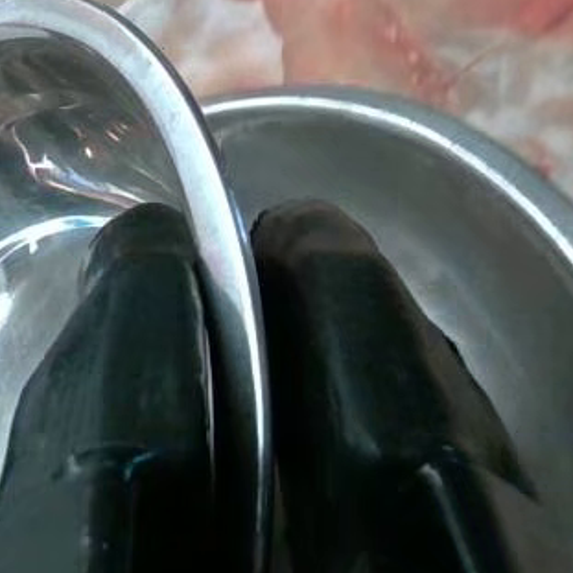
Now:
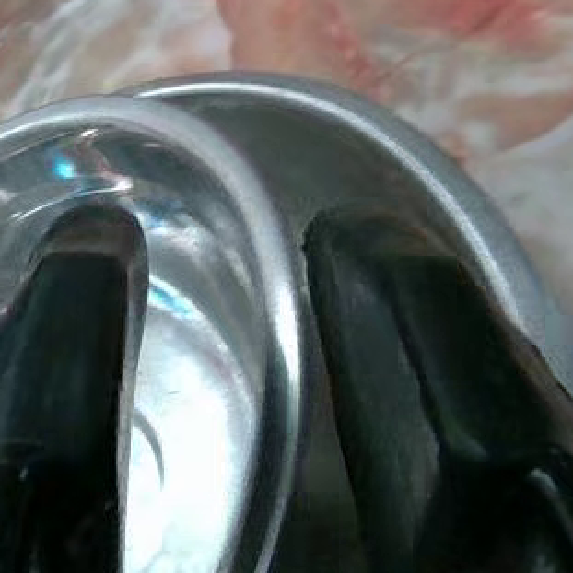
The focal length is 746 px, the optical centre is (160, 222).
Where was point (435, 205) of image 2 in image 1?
[531, 228]
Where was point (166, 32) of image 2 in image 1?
[212, 41]
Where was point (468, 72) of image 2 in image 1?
[545, 74]
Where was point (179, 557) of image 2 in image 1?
out of view
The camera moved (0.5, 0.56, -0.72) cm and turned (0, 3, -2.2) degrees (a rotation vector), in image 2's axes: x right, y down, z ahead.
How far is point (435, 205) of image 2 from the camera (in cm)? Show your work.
Match in image 1: (531, 228)
Lens distortion: small
Corrected for the turn = (531, 228) rotated by (0, -3, 2.2) degrees = (483, 241)
Shift in x = 483 − 435 = 48 px
Pixels from centre = 483 − 160 = 323 px
Depth = (focal length × move right − pixels from centre × move ahead) / shift = (746 × 0.5 − 323 × (-0.72)) / 48 = (373 − (-232.56)) / 48 = 605.56 / 48 = 12.6 cm
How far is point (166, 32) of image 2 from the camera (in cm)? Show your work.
Match in image 1: (212, 41)
Lens distortion: small
Corrected for the turn = (212, 41) rotated by (0, -3, 2.2) degrees = (180, 43)
Shift in x = 180 − 166 = 14 px
Pixels from centre = 180 − 160 = 20 px
Depth = (focal length × move right − pixels from centre × move ahead) / shift = (746 × 0.5 − 20 × (-0.72)) / 14 = (373 − (-14.4)) / 14 = 387.4 / 14 = 27.7 cm
